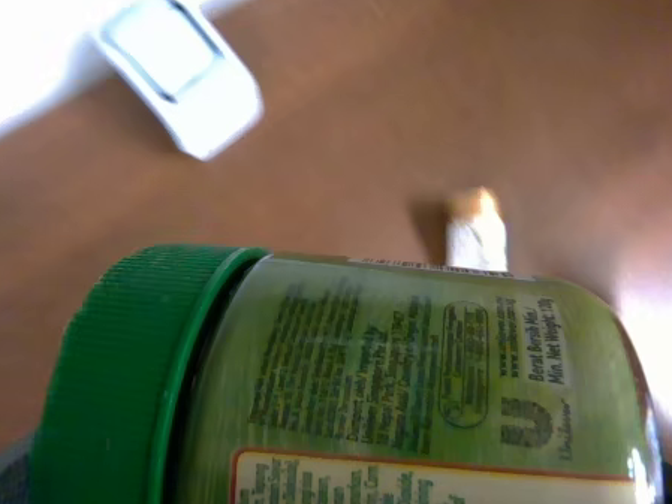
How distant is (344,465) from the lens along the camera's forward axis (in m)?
0.063

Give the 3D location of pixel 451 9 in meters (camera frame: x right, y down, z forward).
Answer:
(0.138, -0.292, 0.586)

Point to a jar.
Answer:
[440, 388]

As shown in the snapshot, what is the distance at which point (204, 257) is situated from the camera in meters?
0.084

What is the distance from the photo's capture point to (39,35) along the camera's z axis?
424mm

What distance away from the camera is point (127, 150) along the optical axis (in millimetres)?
496

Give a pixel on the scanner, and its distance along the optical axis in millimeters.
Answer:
(178, 74), 442 millimeters

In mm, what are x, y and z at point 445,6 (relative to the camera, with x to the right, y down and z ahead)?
(131, -296, 587)

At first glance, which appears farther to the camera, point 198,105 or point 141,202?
point 141,202

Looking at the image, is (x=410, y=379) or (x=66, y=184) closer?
(x=410, y=379)

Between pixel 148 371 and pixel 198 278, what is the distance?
0.056 feet

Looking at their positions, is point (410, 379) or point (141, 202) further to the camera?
point (141, 202)

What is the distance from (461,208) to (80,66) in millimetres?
409

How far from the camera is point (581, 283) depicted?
20.14 inches

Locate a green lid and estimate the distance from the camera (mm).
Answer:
(129,388), 68 mm

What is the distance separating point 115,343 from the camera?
72mm

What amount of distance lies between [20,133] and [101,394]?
0.530 metres

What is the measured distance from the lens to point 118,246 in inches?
18.47

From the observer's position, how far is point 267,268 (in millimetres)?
85

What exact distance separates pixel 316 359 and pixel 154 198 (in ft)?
1.505
